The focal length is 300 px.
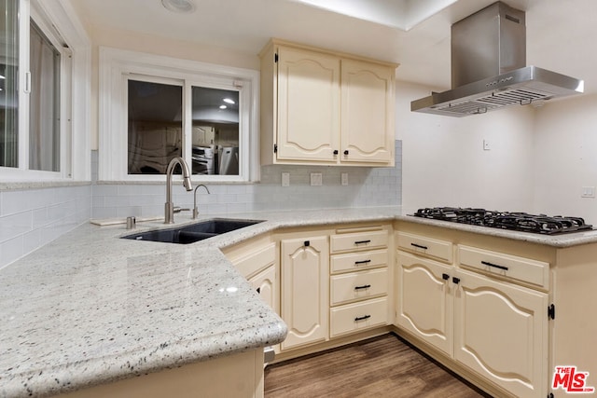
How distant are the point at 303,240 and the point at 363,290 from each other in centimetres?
58

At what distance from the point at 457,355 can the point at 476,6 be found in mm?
1928

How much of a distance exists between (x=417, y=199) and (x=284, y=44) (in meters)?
1.82

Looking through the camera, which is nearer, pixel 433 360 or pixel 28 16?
pixel 28 16

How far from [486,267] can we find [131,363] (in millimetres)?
1639

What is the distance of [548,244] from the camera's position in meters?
1.26

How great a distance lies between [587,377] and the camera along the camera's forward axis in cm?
140

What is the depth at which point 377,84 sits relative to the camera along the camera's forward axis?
2.34 metres

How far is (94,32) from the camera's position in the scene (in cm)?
187

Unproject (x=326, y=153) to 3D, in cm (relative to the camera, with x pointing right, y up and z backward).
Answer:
(20, 34, -218)

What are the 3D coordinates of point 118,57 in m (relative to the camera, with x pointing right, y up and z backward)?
(-1.16, 0.91, -1.91)

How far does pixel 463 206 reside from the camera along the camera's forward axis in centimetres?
304

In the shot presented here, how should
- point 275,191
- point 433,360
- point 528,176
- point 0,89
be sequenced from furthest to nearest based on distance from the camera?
1. point 528,176
2. point 275,191
3. point 433,360
4. point 0,89

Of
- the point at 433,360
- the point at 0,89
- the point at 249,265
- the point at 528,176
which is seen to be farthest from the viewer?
the point at 528,176

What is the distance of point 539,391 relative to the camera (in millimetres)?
1325

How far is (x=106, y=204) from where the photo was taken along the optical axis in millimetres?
1918

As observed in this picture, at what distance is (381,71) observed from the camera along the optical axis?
2.34 metres

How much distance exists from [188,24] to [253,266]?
5.07ft

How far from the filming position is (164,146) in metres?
2.10

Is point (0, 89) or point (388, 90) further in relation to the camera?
point (388, 90)

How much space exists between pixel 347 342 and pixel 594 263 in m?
1.43

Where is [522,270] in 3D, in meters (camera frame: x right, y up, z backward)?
(1.04, -0.33, -1.37)

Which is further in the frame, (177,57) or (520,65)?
(177,57)
